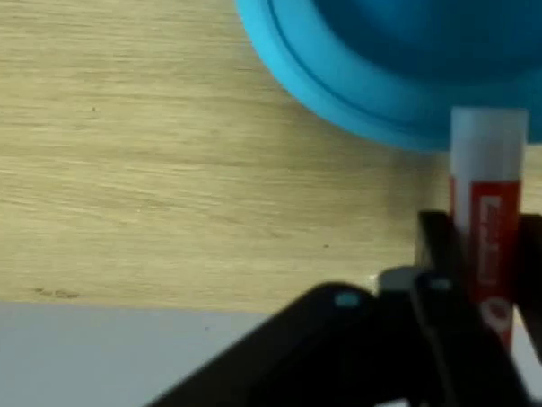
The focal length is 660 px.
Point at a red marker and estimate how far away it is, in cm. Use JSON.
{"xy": [491, 129], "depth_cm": 15.2}
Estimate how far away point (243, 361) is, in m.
0.10
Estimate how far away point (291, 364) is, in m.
0.10
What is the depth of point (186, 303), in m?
0.40
